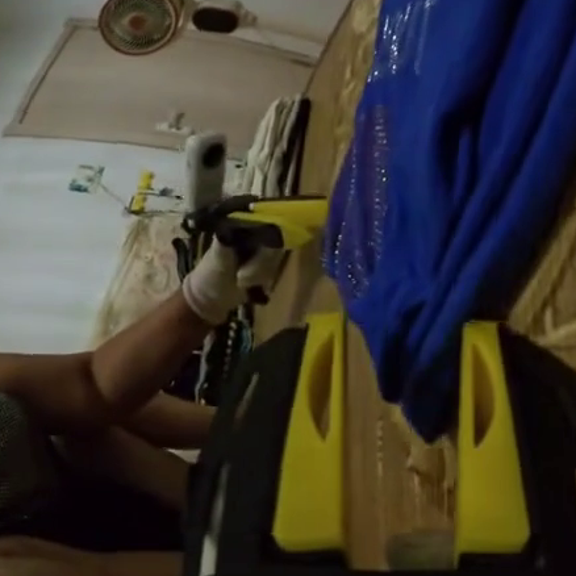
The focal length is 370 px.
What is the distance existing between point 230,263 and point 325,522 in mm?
345

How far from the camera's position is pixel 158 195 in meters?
2.476

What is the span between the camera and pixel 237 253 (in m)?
0.384

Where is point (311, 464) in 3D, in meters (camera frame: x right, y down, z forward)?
(0.003, 0.036, 0.071)

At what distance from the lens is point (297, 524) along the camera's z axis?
0.198 feet

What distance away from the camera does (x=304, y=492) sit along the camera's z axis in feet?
0.215

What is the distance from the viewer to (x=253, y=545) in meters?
0.058

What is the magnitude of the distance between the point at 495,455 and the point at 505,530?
0.017m

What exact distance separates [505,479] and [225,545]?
0.185 ft

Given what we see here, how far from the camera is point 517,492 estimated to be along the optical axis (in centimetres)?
5.4

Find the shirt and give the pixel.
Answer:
[497, 72]

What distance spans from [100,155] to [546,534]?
2816 mm

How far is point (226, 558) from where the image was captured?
5.8 cm

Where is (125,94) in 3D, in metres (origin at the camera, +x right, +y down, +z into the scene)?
(-1.196, -1.321, 2.375)

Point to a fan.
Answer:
(146, 7)

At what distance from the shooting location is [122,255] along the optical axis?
2.372 metres
